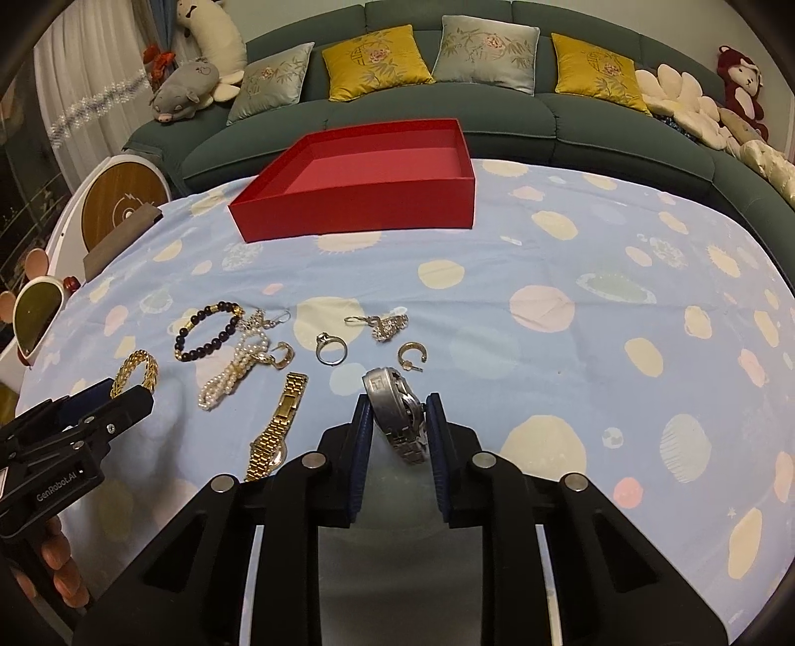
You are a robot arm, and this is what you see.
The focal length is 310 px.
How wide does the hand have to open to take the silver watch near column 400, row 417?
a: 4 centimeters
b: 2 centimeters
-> b
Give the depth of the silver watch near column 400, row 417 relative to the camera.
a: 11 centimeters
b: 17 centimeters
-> a
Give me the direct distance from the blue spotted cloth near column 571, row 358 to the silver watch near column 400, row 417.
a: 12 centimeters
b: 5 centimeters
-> a
